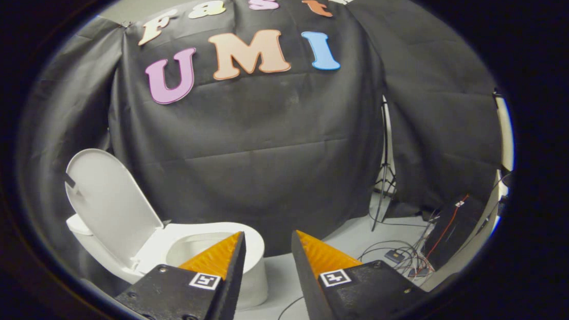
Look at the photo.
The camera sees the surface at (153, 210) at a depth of 0.46 meters.
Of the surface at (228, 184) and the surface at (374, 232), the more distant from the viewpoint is the surface at (374, 232).
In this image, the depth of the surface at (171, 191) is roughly 0.62 meters.
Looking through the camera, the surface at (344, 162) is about 0.76 meters away.
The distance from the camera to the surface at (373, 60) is 0.68 meters.
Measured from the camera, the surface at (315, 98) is 0.67 meters away.
